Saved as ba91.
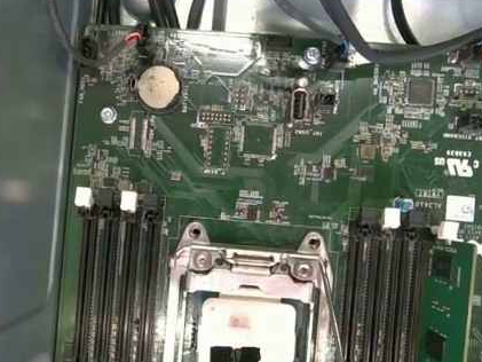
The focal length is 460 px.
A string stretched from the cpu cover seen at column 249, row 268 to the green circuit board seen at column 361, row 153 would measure 7.4 cm.
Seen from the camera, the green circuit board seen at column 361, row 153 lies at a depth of 21.5 cm.
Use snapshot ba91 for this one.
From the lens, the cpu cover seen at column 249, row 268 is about 20.8 cm away.
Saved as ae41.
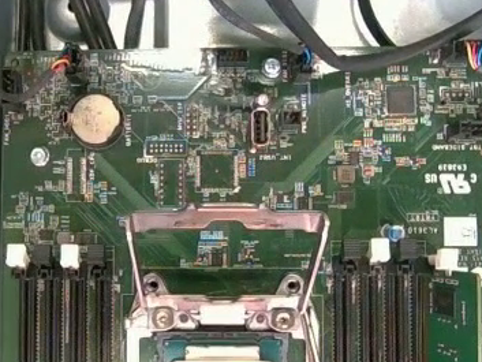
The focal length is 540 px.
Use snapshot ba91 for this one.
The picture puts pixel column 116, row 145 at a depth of 21.5 cm.
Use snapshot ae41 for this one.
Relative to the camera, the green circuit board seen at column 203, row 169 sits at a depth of 21.8 cm.
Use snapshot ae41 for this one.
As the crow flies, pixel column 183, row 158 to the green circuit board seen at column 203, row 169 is 0.9 cm.
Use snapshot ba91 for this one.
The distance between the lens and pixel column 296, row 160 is 21.6 cm.
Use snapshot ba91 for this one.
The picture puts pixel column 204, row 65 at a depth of 21.7 cm.
